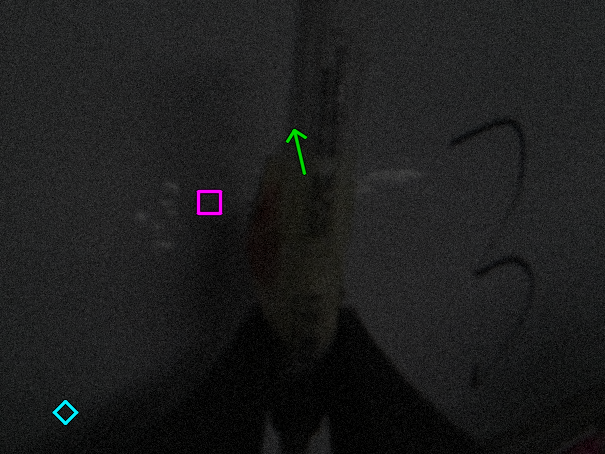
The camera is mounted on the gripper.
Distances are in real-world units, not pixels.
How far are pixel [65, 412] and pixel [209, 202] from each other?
66 millimetres
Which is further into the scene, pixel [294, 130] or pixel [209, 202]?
Pixel [209, 202], it's more distant.
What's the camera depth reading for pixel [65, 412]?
Somewhere near 123 millimetres.
